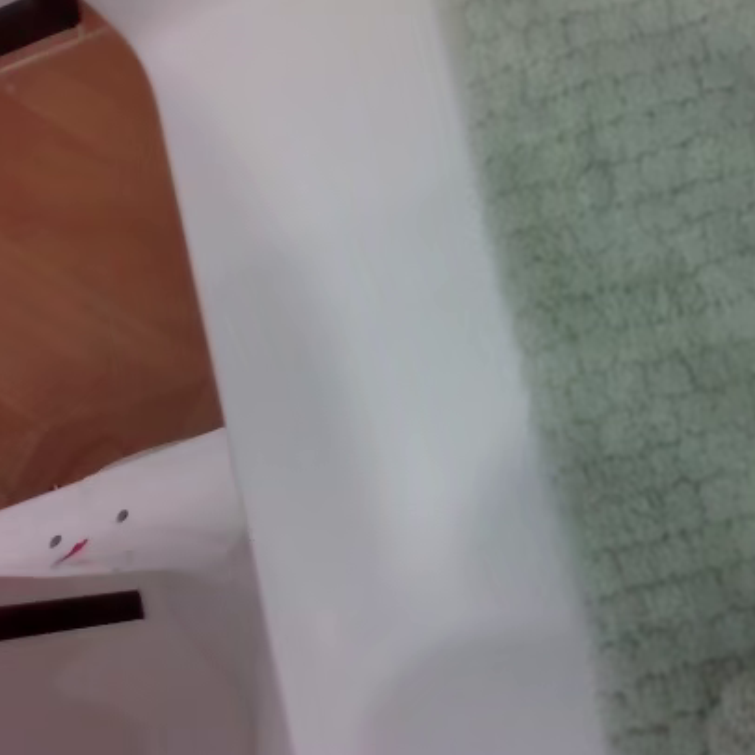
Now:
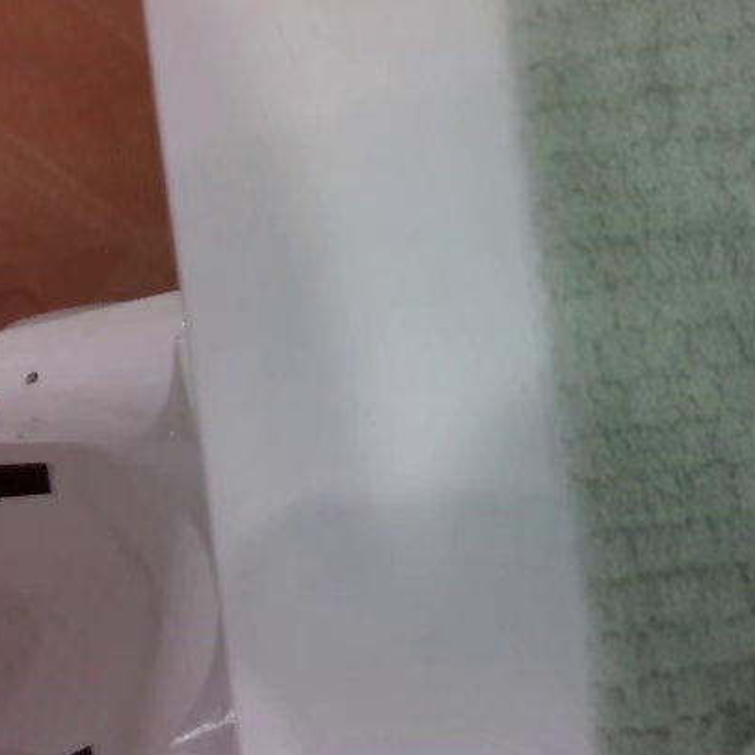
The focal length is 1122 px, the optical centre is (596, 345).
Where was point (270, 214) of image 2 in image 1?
[283, 316]
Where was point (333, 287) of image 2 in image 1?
[341, 371]
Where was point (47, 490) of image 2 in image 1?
[141, 615]
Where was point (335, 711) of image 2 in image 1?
[377, 745]
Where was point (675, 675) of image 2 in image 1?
[667, 676]
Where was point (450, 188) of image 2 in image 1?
[431, 273]
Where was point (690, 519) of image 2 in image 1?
[666, 534]
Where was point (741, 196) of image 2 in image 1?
[676, 247]
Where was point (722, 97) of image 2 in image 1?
[650, 165]
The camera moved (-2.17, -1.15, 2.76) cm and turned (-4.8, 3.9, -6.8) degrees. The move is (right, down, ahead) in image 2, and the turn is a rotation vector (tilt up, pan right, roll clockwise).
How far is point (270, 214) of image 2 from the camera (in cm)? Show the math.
Match in image 1: (283, 316)
Lens distortion: small
With the camera's turn undone = (283, 316) rotated by (4.8, -3.9, 6.8) degrees = (208, 177)
Parallax in x = 208 - 270 = -62 px
Pixels from centre = 208 - 596 = -388 px
Depth = (focal length · move right - pixels from centre · move ahead) / parallax = (1122 · (-2.17) - (-388) · 2.76) / (-62) = (-2434.74 - (-1070.88)) / (-62) = -1363.86 / (-62) = 22.0 cm
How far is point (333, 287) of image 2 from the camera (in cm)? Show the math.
Match in image 1: (341, 371)
Lens distortion: small
With the camera's turn undone = (341, 371) rotated by (4.8, -3.9, 6.8) degrees = (263, 241)
Parallax in x = 263 - 333 = -70 px
Pixels from centre = 263 - 596 = -333 px
Depth = (focal length · move right - pixels from centre · move ahead) / parallax = (1122 · (-2.17) - (-333) · 2.76) / (-70) = (-2434.74 - (-919.08)) / (-70) = -1515.66 / (-70) = 21.7 cm
